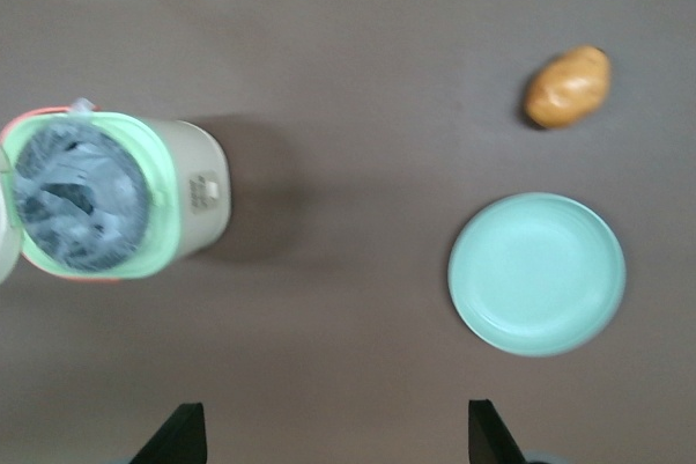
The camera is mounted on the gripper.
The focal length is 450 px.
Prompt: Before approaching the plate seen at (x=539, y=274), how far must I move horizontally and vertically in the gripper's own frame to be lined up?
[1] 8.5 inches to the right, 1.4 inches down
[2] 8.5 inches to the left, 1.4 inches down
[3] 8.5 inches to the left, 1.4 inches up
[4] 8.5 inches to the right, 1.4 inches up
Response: [1]

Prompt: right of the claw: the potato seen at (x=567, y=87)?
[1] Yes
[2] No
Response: [1]

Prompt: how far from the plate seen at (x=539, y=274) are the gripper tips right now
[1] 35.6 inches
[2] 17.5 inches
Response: [2]

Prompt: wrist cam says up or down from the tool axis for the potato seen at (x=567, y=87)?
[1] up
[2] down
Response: [1]

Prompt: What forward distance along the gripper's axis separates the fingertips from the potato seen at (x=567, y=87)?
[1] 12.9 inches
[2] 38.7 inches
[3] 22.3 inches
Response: [1]

